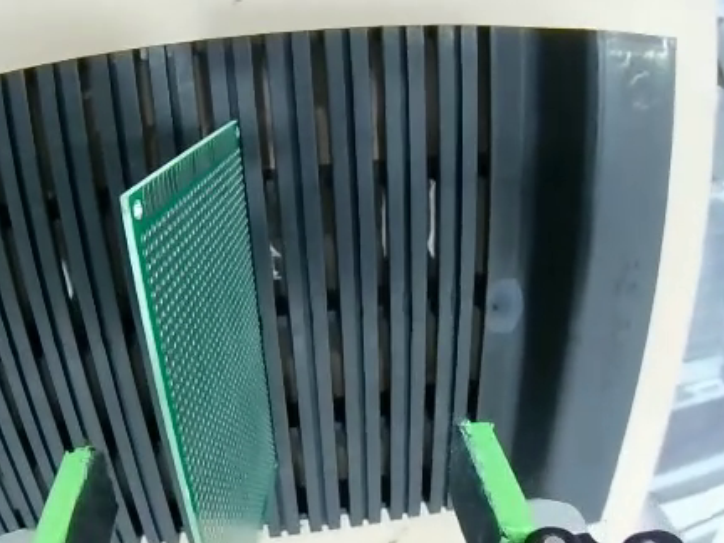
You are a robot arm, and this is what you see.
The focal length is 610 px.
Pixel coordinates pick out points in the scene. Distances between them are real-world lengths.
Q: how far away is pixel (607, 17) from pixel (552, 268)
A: 0.094 m.
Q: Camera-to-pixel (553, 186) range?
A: 0.173 m.
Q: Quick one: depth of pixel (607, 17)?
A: 0.191 m.
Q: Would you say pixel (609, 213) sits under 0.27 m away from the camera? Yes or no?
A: Yes.
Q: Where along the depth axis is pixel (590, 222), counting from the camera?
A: 0.167 m.
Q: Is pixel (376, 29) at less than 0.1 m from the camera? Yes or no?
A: No.
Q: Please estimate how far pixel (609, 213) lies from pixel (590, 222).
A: 0.006 m.
